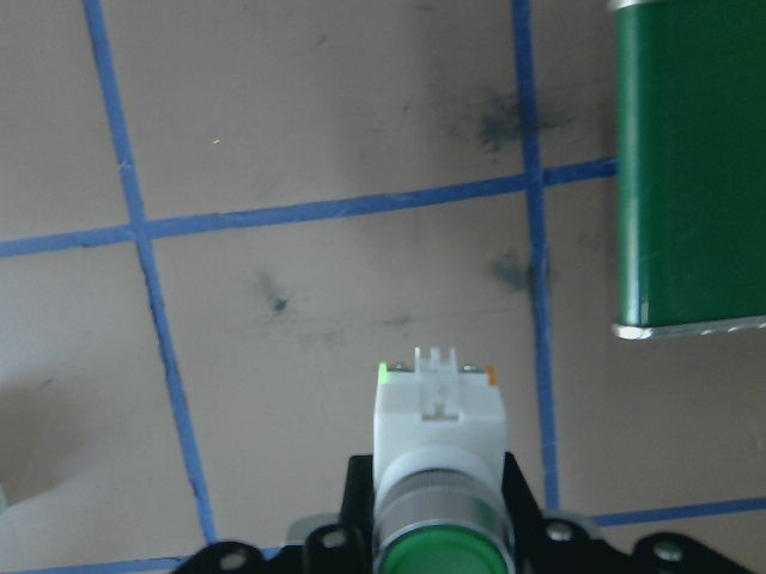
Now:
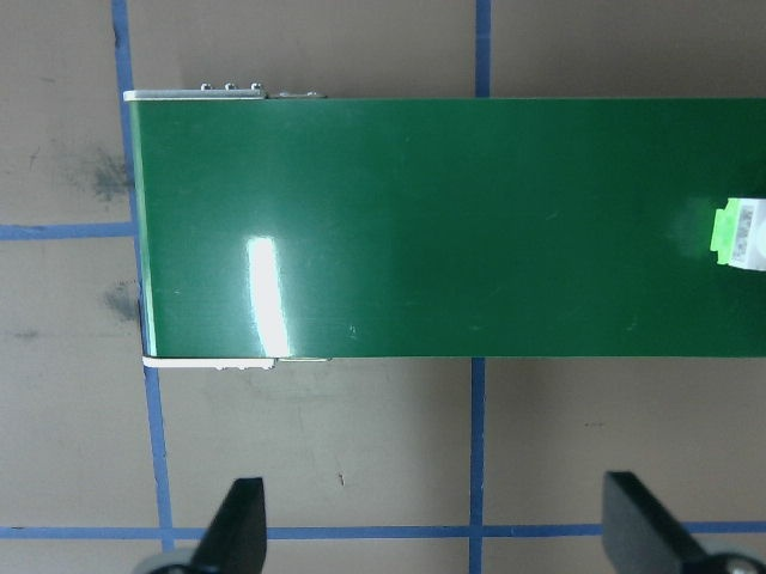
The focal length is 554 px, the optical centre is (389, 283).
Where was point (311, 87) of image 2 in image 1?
out of view
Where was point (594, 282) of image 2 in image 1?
out of view
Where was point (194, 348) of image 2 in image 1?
[698, 313]
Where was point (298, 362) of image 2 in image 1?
hidden
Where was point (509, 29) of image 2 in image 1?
out of view
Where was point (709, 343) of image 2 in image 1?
out of view
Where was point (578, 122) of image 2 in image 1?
out of view
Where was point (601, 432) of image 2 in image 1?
out of view
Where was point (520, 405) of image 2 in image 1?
out of view
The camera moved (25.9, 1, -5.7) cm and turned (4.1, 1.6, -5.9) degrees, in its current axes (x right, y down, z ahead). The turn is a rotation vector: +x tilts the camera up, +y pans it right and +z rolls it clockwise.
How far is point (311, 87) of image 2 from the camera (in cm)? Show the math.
In image 1: out of view, so can't triangulate
Depth ≈ 37.6 cm
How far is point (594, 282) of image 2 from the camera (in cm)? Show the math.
In image 1: out of view, so can't triangulate
Depth ≈ 32.4 cm
